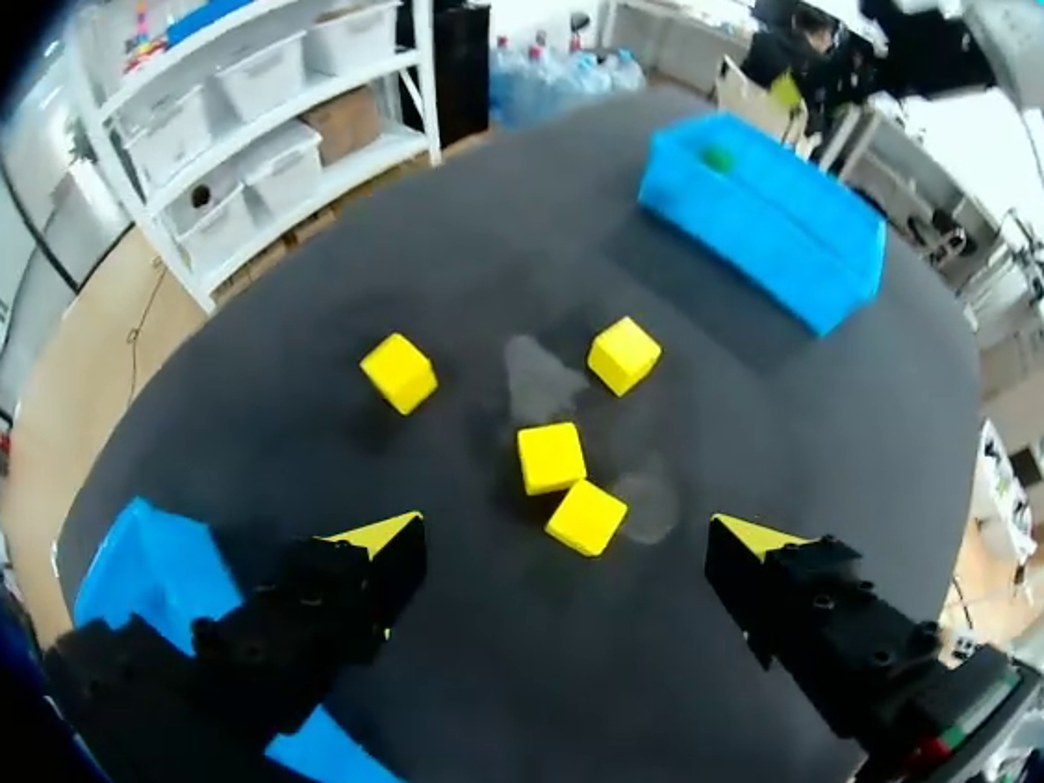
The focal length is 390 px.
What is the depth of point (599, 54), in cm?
142.7
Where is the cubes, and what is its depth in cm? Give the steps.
Location: (551, 457)
Opposite edges: (544, 425), (557, 490)
Size in pixels = √((557 − 544)² + (490 − 425)²) = 66 px
Physical size ≈ 3.5 cm
Distance = focal length × physical size / size in pixels = 390 × 3.5 / 66 = 20.7 cm
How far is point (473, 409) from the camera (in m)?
0.237
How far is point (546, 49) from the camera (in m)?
1.313
